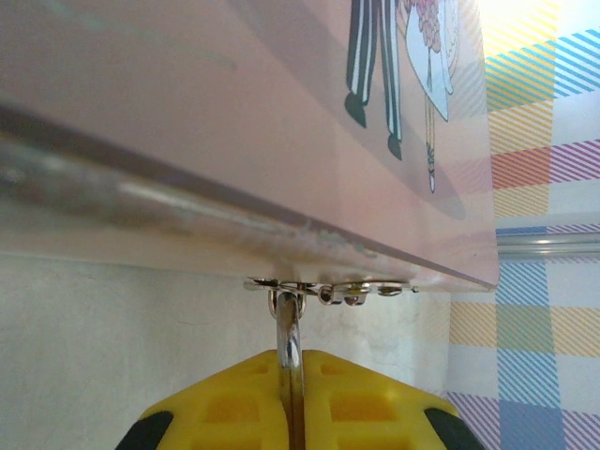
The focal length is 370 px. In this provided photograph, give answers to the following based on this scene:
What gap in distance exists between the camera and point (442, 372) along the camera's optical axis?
0.581m

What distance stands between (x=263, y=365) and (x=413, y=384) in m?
0.402

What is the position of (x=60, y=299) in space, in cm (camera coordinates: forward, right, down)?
(9.8, -6.3, 2.0)

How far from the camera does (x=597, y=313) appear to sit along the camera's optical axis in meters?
0.631

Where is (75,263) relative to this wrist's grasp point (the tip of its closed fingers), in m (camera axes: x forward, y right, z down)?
(0.010, -0.062, -0.025)

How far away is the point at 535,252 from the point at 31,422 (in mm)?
826

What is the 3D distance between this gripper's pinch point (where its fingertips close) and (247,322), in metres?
0.078

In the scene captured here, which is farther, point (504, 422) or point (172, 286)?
point (504, 422)

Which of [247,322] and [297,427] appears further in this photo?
[247,322]

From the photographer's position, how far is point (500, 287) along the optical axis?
2.386 feet

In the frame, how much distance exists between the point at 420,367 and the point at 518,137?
367 mm

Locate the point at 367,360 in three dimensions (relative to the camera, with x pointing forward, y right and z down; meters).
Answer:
(0.295, 0.058, 0.108)

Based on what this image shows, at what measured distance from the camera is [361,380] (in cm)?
7.1

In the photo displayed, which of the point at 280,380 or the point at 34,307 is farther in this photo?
the point at 34,307

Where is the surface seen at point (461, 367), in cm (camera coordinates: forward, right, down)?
(67.8, 31.0, 26.3)

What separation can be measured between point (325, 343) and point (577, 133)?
20.28 inches

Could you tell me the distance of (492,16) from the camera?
41.5 cm

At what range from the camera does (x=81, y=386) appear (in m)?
0.102

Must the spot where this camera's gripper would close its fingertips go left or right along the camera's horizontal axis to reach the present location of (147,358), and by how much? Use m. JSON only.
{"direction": "left", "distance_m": 0.049}

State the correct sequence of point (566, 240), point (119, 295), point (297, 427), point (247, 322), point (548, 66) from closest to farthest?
point (297, 427), point (119, 295), point (247, 322), point (548, 66), point (566, 240)

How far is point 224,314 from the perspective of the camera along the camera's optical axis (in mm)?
154

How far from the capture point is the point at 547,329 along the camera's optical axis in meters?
0.652

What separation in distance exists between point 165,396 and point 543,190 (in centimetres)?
69.2

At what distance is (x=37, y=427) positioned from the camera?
9.2cm

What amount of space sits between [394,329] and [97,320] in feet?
1.019

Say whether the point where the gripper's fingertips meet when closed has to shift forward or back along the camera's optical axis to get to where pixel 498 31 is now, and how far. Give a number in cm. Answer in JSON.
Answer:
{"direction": "forward", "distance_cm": 33.4}

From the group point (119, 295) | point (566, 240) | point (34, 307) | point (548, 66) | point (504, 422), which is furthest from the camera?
point (566, 240)
